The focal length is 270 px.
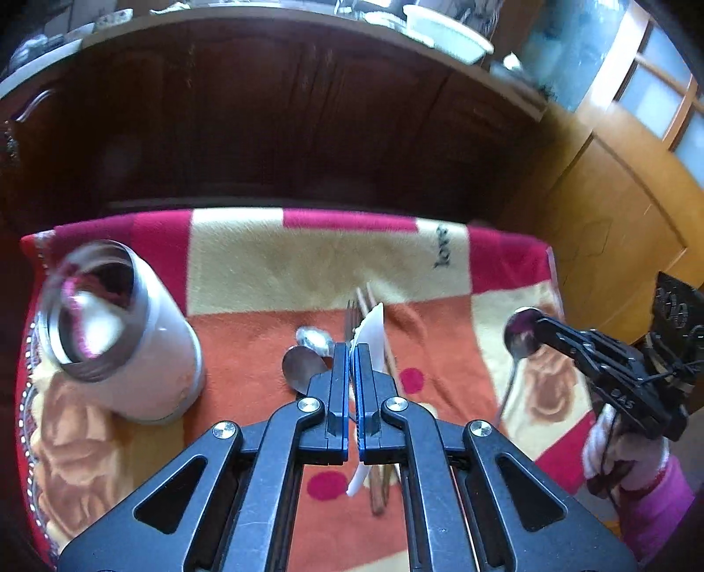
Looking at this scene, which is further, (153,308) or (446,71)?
(446,71)

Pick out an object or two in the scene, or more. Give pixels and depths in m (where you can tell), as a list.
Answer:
- white bowl (448,31)
- metal spoon (521,336): 0.184 m
- white ceramic spoon (372,330): 0.132 m
- wooden door (616,198)
- white steel cup (128,339): 0.101 m

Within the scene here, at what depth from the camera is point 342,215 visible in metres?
0.291

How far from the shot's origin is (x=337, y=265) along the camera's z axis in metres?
0.284

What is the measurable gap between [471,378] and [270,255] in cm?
26.3

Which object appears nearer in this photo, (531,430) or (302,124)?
(531,430)

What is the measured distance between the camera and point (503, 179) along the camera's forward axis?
3.435 ft

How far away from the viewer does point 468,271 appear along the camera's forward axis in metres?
0.344

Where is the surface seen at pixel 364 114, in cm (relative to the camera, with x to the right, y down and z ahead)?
(5.3, -57.4, 76.5)

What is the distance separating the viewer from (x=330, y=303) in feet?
0.922

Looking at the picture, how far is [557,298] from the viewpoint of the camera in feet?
1.324

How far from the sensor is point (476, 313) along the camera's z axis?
1.111 ft

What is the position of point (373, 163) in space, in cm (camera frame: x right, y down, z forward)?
(9.5, -47.0, 94.0)

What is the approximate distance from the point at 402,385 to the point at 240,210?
0.797 feet

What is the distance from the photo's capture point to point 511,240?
386 mm

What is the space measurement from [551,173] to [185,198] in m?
1.486

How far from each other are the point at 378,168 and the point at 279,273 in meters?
0.850

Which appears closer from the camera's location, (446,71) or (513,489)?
(513,489)
